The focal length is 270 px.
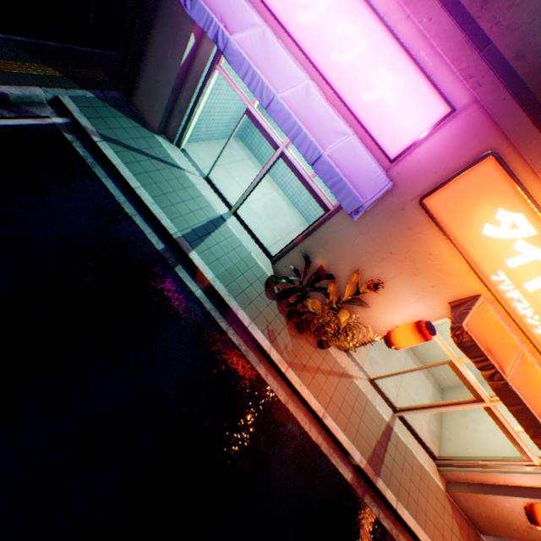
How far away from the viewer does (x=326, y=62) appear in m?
4.72

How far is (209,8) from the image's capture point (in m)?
4.92

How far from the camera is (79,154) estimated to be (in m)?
6.09

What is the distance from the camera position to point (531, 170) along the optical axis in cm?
411

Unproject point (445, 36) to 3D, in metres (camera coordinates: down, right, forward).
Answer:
(-3.26, 2.45, 3.78)

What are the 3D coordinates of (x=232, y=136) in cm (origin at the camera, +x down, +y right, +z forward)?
(-335, -96, 677)

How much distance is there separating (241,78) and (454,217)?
15.0ft

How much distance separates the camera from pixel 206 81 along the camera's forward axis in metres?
6.38

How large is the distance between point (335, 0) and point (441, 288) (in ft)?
17.8

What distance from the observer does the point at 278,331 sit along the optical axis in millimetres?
6777

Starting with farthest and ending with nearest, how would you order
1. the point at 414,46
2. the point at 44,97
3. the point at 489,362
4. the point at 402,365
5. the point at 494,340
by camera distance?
1. the point at 402,365
2. the point at 44,97
3. the point at 494,340
4. the point at 489,362
5. the point at 414,46

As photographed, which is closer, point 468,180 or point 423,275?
point 468,180

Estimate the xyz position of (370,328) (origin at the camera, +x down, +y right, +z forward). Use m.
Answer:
(1.42, 2.46, 6.64)

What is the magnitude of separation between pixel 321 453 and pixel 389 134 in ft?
22.1

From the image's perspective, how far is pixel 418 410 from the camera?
737 cm

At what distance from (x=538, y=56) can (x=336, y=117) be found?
273 centimetres

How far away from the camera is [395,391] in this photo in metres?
8.38

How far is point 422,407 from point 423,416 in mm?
1813

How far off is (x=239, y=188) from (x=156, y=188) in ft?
8.84

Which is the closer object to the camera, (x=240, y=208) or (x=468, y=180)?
(x=468, y=180)

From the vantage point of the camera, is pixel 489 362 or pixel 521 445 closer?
pixel 489 362

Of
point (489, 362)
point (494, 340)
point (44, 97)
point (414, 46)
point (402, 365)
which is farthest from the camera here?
point (402, 365)

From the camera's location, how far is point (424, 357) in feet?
32.4
